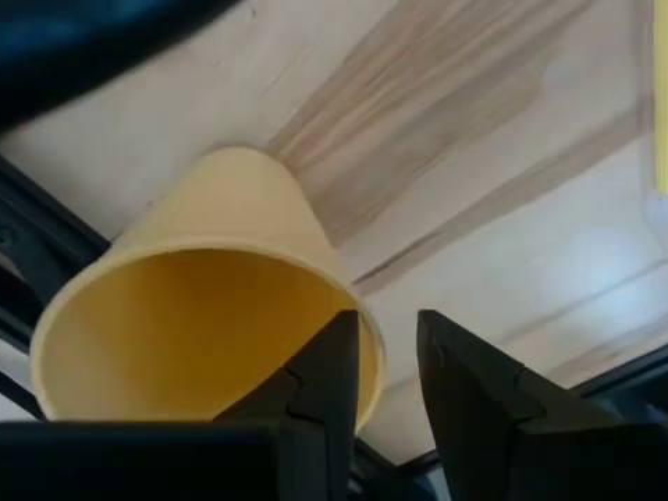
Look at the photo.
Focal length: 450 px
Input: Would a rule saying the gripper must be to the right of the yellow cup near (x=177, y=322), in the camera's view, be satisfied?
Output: Yes.
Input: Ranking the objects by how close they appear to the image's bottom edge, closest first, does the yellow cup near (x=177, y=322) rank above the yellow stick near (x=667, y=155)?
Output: Yes.
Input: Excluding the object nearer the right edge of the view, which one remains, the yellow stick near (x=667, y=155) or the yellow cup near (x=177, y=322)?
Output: The yellow cup.
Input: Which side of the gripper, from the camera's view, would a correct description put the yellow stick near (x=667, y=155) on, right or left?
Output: Right.
